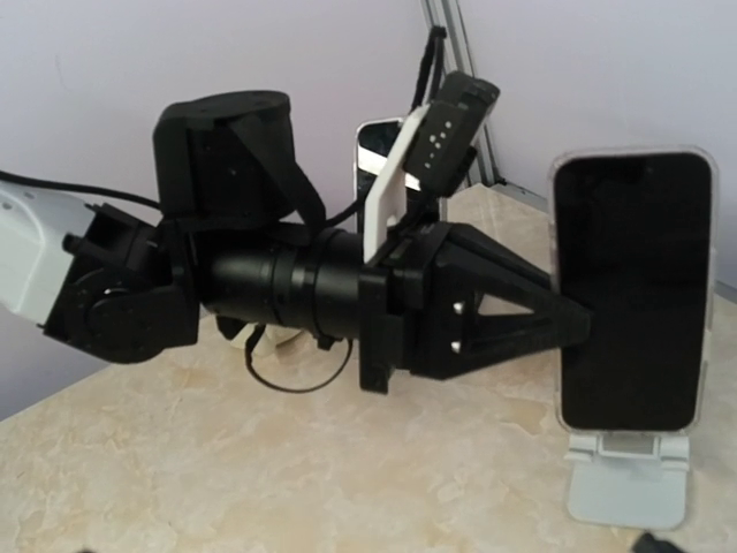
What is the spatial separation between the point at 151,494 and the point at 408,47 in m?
0.541

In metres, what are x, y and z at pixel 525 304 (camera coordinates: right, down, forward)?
(0.077, 0.013, 0.271)

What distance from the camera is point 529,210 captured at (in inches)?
24.39

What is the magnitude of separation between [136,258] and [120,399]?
1.015ft

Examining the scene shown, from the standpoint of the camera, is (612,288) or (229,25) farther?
(229,25)

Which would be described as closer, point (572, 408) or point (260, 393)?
point (572, 408)

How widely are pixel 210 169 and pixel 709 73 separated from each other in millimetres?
362

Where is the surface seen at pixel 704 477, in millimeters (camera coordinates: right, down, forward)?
(201, 118, 306)

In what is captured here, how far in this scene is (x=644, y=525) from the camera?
295 millimetres

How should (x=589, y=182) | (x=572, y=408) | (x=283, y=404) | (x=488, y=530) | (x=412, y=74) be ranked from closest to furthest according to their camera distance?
(x=589, y=182)
(x=572, y=408)
(x=488, y=530)
(x=283, y=404)
(x=412, y=74)

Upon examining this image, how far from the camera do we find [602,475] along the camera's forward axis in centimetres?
32.7

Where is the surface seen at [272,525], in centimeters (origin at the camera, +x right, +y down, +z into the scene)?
(-6.0, 16.6, 37.2)

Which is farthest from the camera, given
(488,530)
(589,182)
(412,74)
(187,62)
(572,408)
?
(412,74)

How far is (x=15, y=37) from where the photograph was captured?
48.6cm

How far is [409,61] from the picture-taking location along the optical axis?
0.667 m

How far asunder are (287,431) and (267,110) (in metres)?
0.265

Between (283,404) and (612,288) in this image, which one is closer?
(612,288)

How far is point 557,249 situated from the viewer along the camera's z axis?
263 mm

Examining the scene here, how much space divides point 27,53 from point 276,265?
40.0 cm

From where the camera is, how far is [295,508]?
380 mm

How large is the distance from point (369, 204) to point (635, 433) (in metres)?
0.187

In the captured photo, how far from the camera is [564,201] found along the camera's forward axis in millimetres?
253

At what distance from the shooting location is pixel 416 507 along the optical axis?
0.355 m
